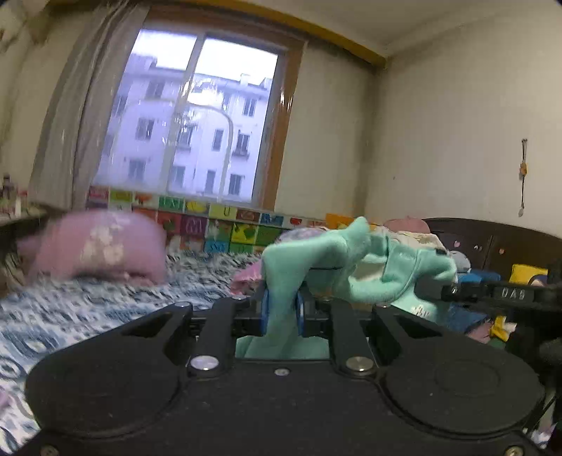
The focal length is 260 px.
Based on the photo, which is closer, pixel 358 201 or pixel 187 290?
pixel 187 290

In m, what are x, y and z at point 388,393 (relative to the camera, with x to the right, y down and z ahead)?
(0.024, 0.039, 0.047)

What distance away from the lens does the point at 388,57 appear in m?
1.838

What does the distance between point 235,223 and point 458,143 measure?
1.526m

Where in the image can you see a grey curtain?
(67, 116)

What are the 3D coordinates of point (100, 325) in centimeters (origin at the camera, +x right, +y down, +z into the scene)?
(-56.6, 31.1, 62.2)

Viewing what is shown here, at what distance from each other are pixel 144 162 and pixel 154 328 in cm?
185.5

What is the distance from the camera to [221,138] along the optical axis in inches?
71.81

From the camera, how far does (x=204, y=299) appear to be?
1056 millimetres

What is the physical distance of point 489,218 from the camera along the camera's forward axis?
102.7cm

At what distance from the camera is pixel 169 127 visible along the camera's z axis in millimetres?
1664

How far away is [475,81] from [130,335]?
180.3cm

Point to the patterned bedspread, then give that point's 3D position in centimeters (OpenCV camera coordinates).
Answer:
(71,309), at (-71.4, 28.4, 63.1)

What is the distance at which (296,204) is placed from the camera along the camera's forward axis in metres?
1.963

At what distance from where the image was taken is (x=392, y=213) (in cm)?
177.1

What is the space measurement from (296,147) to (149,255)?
1.303 meters

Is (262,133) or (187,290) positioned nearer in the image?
(187,290)

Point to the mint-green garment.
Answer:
(351,267)

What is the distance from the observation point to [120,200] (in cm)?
146.9

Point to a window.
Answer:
[196, 129]

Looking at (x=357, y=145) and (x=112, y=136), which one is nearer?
(x=112, y=136)

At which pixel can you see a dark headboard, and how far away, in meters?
[499, 242], 0.911 meters

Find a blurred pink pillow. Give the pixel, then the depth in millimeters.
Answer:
(97, 245), 967 millimeters
